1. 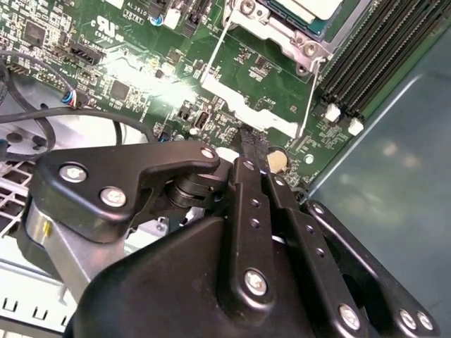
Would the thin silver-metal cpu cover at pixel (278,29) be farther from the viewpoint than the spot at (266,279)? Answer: yes
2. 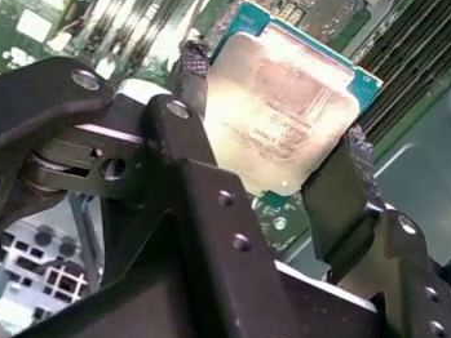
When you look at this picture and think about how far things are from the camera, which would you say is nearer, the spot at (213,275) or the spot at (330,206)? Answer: Pretty sure it's the spot at (213,275).
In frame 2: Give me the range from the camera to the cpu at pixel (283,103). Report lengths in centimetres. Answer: Roughly 14.0 cm from the viewpoint.
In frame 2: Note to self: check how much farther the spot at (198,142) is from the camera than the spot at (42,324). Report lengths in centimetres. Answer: About 4.3 cm.
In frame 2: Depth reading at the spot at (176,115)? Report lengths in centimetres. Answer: Approximately 11.0 cm.
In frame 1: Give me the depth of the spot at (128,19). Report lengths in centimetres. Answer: I'd estimate 16.9 cm.
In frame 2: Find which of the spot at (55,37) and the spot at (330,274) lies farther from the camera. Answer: The more distant is the spot at (55,37).
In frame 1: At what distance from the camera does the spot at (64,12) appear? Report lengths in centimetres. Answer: Somewhere near 16.7 cm.
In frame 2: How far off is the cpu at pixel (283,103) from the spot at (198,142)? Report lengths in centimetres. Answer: Close to 4.3 cm.
